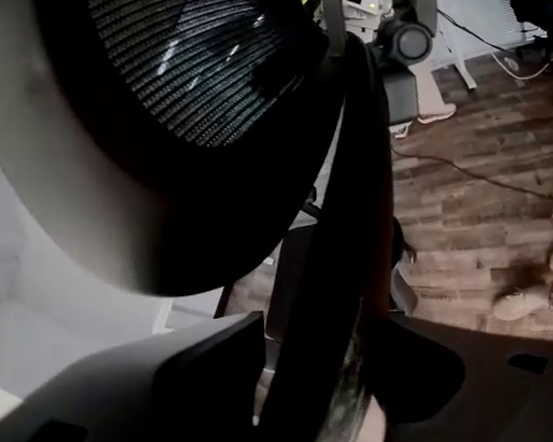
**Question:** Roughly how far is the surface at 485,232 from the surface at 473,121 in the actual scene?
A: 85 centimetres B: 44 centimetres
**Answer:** A

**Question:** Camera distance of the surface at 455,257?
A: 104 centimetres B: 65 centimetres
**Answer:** B

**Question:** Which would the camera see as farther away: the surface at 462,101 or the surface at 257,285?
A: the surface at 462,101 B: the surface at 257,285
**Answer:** B

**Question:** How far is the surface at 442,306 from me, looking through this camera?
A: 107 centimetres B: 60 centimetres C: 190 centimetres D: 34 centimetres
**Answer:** B

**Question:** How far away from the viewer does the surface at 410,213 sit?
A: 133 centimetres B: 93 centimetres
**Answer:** B

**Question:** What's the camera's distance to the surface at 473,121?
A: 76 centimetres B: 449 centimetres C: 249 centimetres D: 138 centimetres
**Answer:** A

